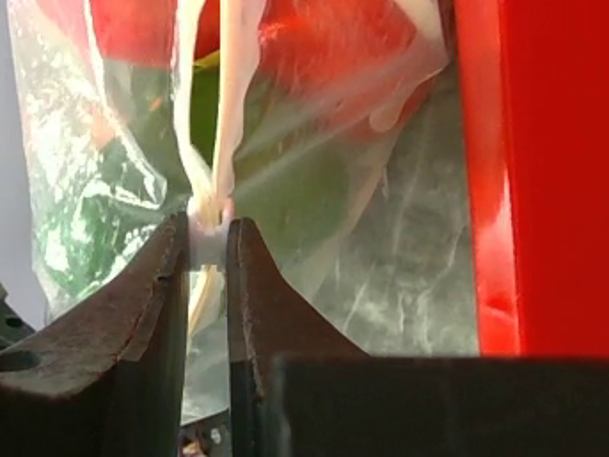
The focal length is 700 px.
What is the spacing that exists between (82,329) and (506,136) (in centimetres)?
10.4

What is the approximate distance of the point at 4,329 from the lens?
289 millimetres

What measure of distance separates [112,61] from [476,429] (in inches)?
5.64

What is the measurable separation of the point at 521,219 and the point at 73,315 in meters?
0.105

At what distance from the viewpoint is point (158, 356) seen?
0.078 m

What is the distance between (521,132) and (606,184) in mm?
32

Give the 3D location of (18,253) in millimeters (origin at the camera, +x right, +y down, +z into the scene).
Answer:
(-309, 28, 735)

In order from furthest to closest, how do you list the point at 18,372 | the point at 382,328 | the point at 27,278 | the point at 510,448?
the point at 27,278, the point at 382,328, the point at 18,372, the point at 510,448

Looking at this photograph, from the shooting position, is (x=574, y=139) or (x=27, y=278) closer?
(x=574, y=139)

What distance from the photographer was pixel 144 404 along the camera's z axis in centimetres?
7.0

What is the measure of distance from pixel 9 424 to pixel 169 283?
67 mm

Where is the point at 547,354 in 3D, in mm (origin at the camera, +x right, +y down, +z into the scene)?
(56, 29, 173)

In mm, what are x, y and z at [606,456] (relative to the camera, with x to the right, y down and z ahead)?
(13, 10, 34)

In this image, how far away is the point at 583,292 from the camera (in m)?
0.175

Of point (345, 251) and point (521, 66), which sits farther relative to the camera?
point (345, 251)

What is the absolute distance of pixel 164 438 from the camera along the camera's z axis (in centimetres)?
8.2

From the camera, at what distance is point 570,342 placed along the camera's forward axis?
17.6 cm

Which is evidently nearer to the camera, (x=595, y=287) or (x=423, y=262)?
(x=595, y=287)

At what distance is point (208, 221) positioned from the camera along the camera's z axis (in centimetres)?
13.7

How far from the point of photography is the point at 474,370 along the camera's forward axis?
0.117 feet

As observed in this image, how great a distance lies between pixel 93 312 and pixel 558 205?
113 millimetres

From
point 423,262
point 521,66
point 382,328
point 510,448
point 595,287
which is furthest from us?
point 382,328

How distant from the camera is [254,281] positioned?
10.6 cm
